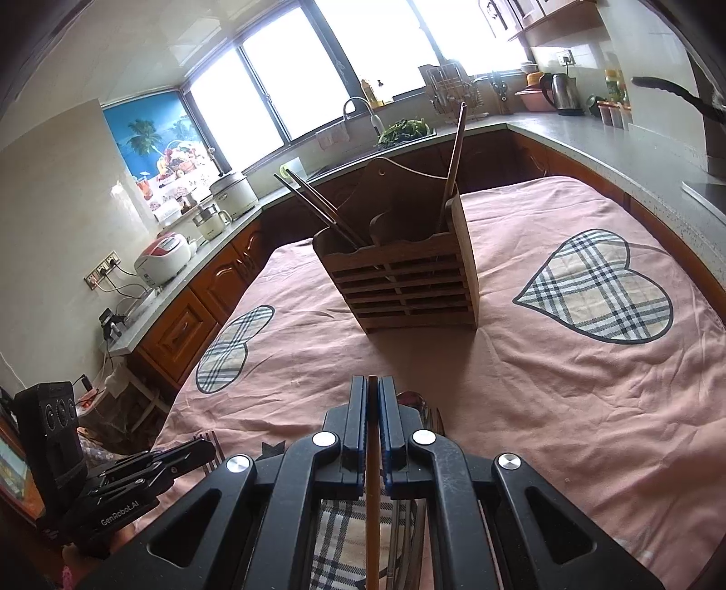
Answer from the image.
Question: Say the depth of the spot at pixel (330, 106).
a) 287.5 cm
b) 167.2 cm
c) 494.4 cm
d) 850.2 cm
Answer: b) 167.2 cm

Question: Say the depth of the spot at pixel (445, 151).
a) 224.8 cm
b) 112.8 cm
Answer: b) 112.8 cm

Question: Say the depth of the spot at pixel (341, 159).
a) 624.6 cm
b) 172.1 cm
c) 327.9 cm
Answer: b) 172.1 cm

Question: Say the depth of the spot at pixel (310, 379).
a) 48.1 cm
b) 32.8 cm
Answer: b) 32.8 cm

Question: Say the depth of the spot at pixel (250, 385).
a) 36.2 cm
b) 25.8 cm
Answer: a) 36.2 cm

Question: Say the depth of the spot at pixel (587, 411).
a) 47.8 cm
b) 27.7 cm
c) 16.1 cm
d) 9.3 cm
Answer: c) 16.1 cm

